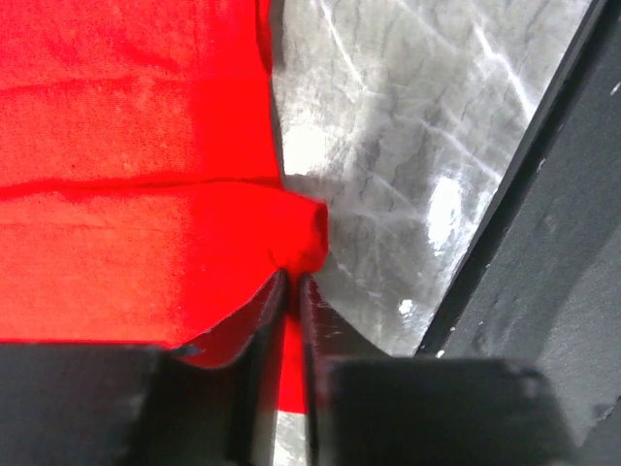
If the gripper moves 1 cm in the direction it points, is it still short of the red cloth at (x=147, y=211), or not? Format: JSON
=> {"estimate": true}
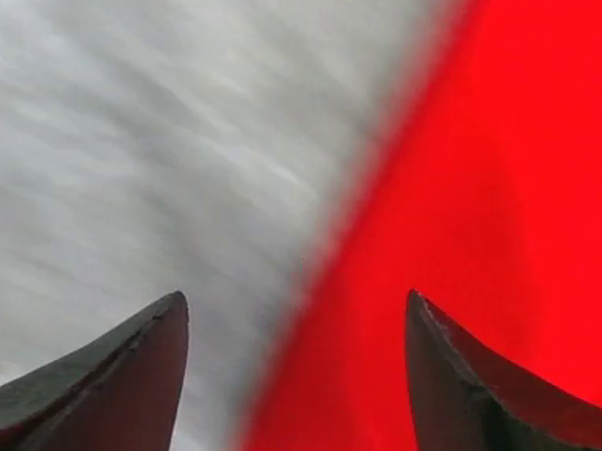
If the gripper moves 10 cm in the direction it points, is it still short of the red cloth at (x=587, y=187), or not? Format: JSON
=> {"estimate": false}
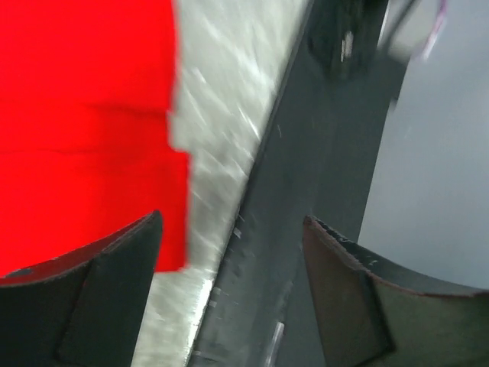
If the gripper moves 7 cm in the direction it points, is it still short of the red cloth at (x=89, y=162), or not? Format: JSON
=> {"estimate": true}
